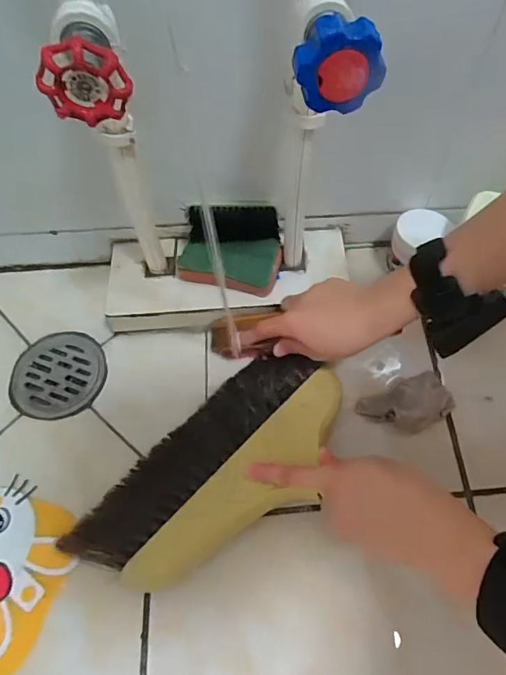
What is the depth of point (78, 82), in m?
0.257
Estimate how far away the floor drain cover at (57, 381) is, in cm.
51.3
